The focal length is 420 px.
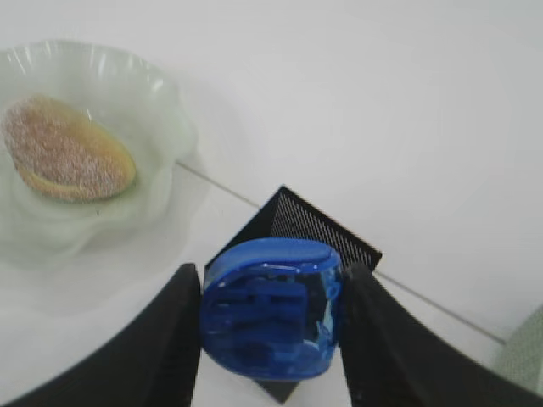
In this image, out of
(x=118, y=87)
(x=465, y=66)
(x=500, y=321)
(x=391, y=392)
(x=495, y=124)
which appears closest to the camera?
(x=391, y=392)

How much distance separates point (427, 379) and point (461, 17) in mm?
637

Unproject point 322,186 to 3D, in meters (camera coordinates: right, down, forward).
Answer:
(0.047, 0.000, 0.396)

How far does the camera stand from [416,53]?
0.532 meters

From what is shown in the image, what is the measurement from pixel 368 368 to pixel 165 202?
248 mm

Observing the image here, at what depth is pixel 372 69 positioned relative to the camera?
504mm

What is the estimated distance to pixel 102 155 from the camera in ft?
1.062

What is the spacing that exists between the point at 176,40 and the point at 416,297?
1.255 ft

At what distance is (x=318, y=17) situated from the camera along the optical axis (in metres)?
0.553

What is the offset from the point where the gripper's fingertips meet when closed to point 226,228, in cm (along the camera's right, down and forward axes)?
(-3.9, 1.0, 23.7)

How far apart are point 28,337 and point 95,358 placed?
0.880 ft

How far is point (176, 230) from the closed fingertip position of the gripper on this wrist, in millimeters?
244

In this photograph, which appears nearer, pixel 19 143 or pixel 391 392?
pixel 391 392

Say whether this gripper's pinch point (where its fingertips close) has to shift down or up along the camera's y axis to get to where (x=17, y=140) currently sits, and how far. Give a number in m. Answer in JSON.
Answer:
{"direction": "up", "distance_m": 0.060}

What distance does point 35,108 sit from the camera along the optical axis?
12.76 inches

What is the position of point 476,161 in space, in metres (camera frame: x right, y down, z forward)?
(0.212, -0.027, 0.438)

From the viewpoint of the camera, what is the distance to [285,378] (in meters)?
0.116

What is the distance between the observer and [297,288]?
10.9 centimetres

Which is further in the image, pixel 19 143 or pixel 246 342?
pixel 19 143

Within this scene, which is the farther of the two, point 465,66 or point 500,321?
point 465,66

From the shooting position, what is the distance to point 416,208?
0.395 m

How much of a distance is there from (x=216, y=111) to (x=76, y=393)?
391 millimetres

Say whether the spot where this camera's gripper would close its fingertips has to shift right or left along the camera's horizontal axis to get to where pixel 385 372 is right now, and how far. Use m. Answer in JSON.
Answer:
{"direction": "right", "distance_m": 0.021}

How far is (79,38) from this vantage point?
476 millimetres

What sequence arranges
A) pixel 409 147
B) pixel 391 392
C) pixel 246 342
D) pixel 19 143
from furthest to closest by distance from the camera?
pixel 409 147
pixel 19 143
pixel 246 342
pixel 391 392

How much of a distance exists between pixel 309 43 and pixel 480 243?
0.305 metres

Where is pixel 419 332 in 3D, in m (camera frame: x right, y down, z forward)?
(0.028, 0.028, 0.082)
